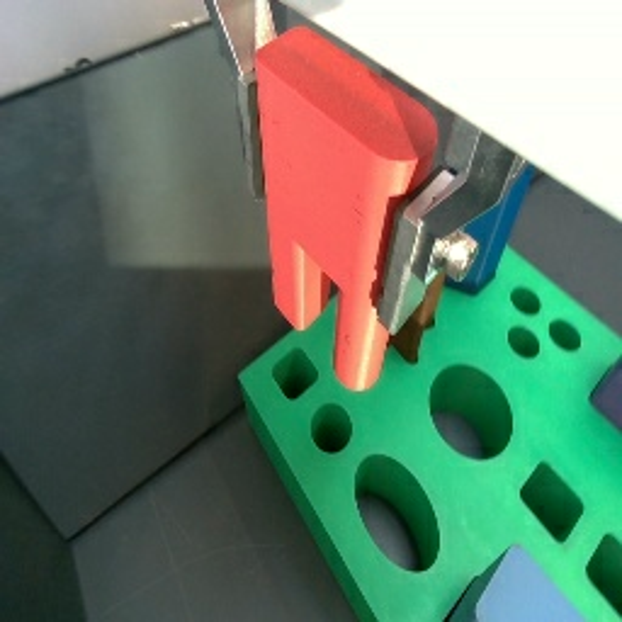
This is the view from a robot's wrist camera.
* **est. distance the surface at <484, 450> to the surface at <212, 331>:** 214 mm
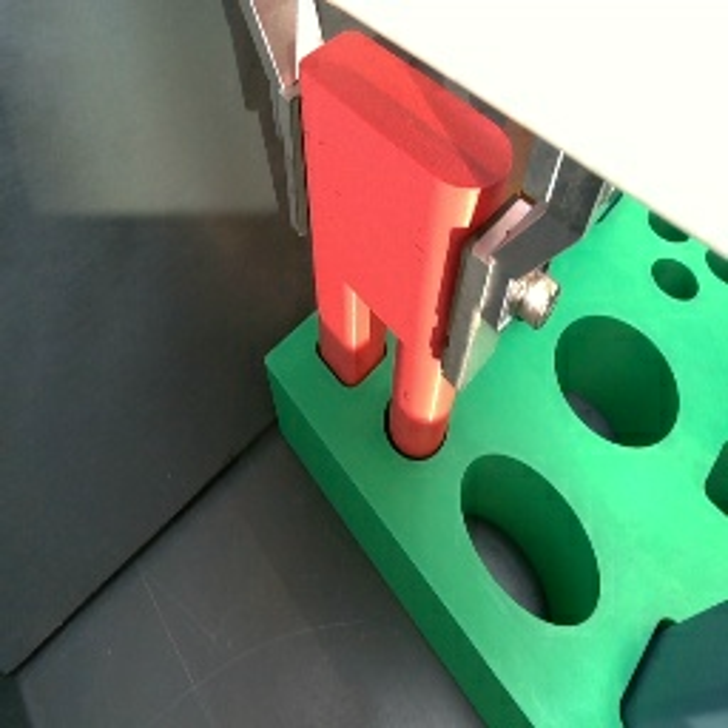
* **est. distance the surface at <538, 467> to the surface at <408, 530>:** 57 mm
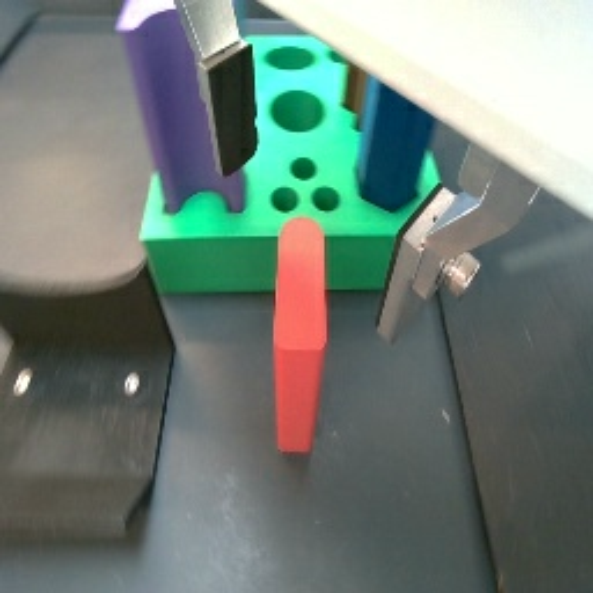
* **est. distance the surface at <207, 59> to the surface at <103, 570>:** 214 mm
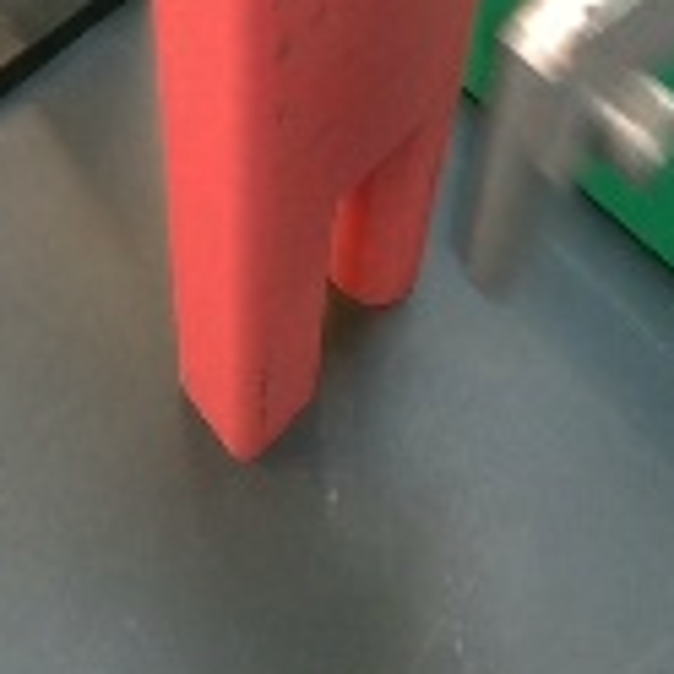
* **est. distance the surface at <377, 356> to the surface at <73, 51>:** 105 mm
